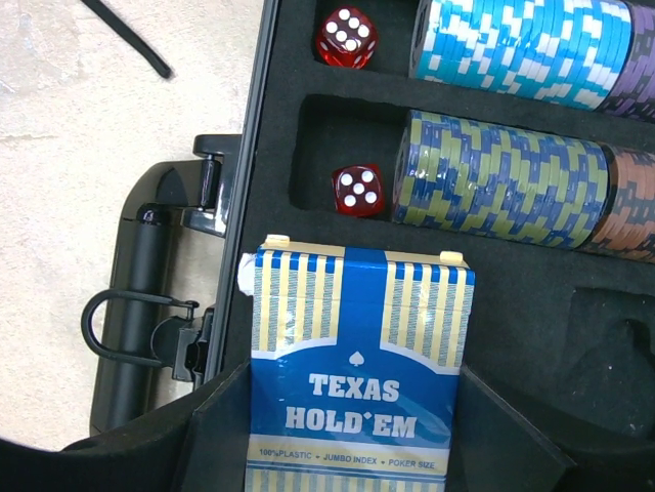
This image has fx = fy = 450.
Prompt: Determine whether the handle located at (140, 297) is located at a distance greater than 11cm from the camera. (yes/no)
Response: yes

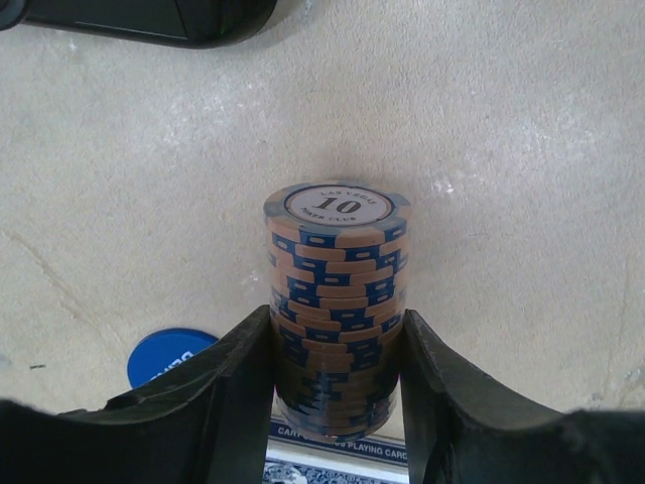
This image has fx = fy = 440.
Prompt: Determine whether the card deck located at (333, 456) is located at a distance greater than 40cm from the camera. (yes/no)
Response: no

